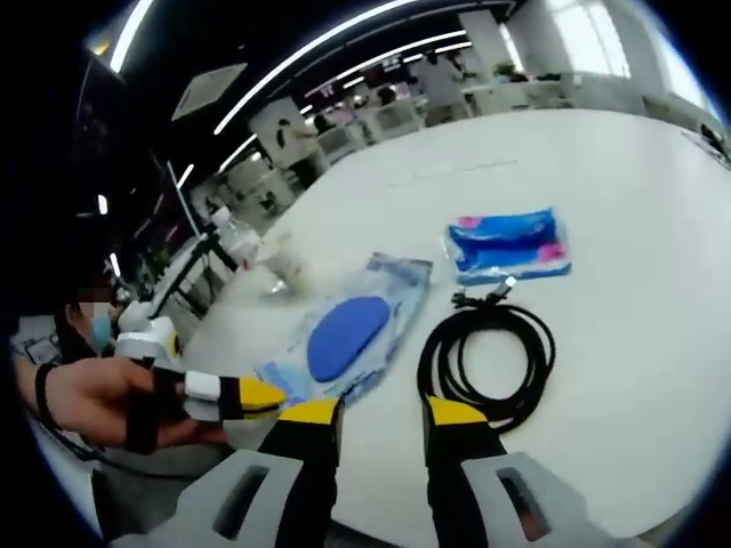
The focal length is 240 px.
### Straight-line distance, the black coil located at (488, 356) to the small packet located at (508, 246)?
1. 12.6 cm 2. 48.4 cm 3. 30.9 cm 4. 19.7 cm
1. 12.6 cm

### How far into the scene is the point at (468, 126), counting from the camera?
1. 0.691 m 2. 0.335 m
1. 0.691 m

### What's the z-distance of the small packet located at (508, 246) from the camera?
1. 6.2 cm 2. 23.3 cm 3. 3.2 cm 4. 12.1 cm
2. 23.3 cm

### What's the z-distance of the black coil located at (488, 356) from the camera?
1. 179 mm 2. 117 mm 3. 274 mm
1. 179 mm

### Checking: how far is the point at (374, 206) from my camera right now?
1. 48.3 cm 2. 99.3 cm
1. 48.3 cm

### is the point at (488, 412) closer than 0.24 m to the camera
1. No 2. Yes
2. Yes

